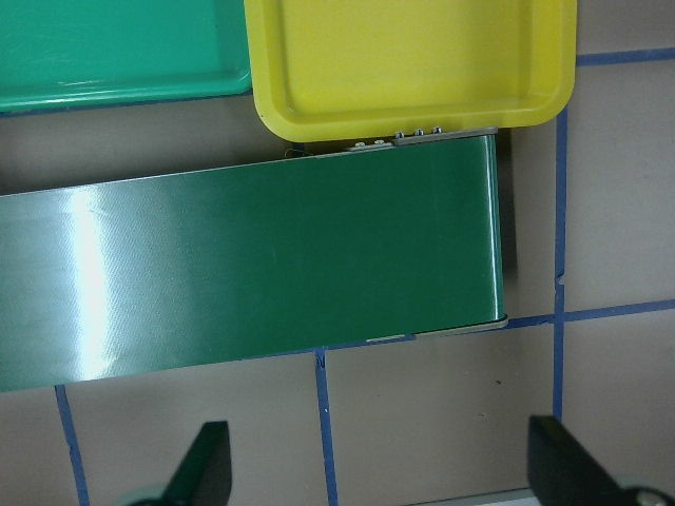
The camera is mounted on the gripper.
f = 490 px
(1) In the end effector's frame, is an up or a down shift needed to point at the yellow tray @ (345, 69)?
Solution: up
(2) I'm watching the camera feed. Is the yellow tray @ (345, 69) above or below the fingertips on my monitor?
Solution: above
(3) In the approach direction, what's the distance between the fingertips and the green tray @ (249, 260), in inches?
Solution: 8.8 in
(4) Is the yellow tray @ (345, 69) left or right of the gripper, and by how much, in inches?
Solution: left by 0.3 in
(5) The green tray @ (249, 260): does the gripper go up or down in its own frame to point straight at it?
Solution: up
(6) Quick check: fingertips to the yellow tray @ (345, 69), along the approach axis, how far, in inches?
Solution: 11.1 in
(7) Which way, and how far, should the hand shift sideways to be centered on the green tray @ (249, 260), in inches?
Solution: left by 3.2 in
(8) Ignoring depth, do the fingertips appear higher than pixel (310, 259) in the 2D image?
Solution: no
